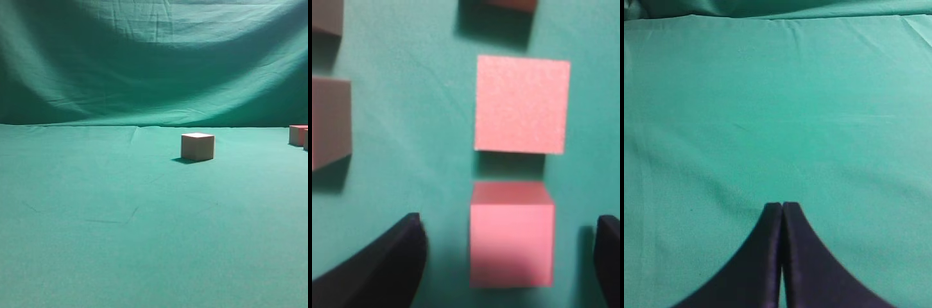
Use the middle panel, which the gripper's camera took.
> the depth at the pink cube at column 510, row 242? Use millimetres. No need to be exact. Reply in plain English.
Roughly 108 mm from the viewpoint.
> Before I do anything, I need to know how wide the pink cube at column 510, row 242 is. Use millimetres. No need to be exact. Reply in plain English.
Something like 29 mm.
